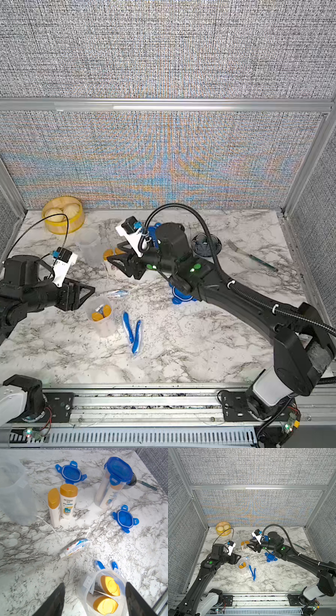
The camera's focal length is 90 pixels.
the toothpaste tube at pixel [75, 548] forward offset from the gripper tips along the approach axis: 0.17 m
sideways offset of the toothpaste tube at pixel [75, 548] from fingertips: 0.05 m to the left
